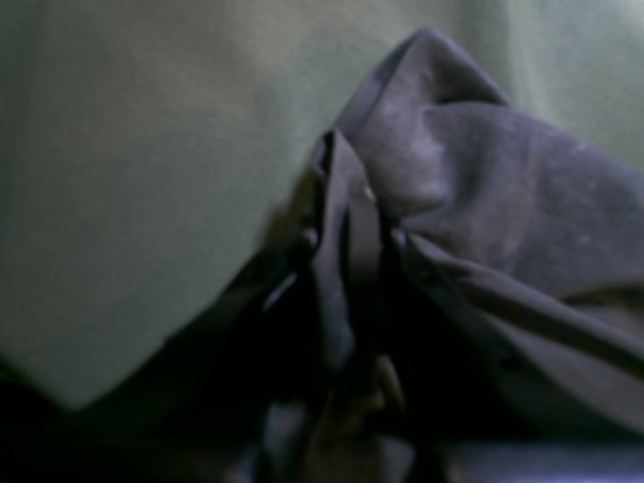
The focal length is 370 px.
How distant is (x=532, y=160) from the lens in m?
0.13

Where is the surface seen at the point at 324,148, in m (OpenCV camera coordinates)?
(0.001, -0.032, 0.128)

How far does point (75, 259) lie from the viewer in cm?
11.5

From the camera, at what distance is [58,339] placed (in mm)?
108

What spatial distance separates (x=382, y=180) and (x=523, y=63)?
92 mm

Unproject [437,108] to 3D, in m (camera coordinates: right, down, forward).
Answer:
(0.043, -0.049, 0.132)

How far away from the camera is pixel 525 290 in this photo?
4.63 inches

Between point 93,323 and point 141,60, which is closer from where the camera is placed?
point 93,323

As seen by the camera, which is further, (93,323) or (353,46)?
(353,46)

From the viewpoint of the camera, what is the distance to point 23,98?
12.7 cm

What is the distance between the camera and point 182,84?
134 millimetres

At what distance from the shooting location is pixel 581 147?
0.13m

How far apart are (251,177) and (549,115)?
12.3cm

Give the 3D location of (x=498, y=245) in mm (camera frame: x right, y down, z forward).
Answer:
(60, 1, 121)

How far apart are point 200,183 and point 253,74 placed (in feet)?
0.16

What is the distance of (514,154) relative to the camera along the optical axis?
0.13 meters

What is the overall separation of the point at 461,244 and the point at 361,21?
10.2 centimetres

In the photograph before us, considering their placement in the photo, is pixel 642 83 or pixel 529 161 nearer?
pixel 529 161

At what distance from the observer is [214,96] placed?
134mm

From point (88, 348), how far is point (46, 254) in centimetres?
3.2

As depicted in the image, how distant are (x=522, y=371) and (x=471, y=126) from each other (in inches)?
3.83
